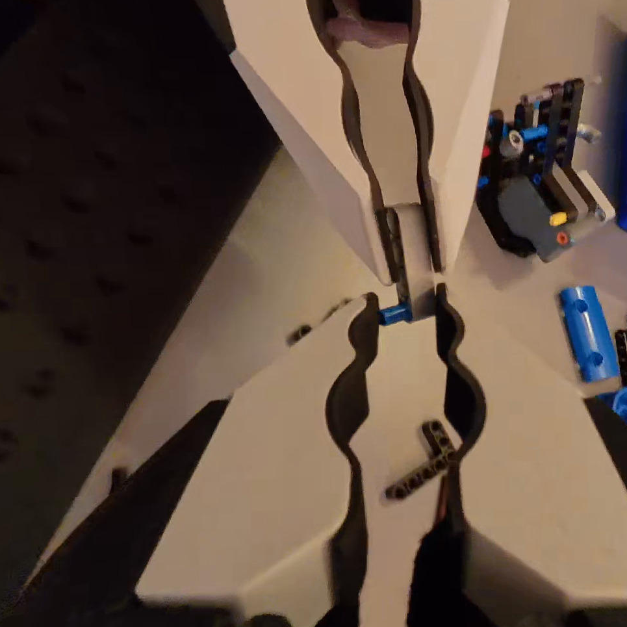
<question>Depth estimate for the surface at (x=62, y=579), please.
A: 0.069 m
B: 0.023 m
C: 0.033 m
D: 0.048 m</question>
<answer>A</answer>
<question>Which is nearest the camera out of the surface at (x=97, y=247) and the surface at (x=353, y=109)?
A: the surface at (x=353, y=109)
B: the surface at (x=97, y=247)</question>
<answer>A</answer>
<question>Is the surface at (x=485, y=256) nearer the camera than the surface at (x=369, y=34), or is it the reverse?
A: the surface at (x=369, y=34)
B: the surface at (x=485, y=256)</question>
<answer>A</answer>
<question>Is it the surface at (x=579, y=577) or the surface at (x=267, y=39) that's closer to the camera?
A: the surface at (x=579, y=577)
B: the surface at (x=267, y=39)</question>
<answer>A</answer>
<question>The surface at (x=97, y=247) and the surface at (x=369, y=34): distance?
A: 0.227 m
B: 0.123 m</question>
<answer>B</answer>
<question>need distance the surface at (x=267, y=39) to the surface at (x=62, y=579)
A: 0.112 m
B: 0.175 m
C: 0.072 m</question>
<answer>A</answer>
